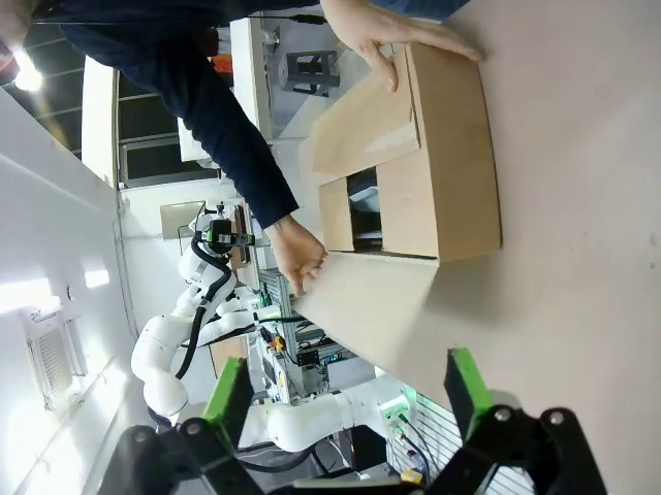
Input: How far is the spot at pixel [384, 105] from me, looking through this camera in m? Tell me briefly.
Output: From where the picture was taken, the spot at pixel [384, 105] is about 0.42 m away.
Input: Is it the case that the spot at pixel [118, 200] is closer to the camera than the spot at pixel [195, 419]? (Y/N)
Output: N
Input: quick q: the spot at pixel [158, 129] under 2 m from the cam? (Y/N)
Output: N
